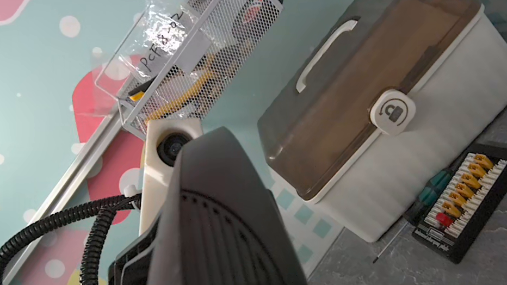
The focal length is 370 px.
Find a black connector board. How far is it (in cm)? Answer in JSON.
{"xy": [457, 216], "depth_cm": 44.5}
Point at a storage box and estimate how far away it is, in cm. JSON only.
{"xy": [410, 76], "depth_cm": 46.5}
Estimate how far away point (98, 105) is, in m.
0.59
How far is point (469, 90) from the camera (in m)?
0.48
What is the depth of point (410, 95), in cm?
46.5
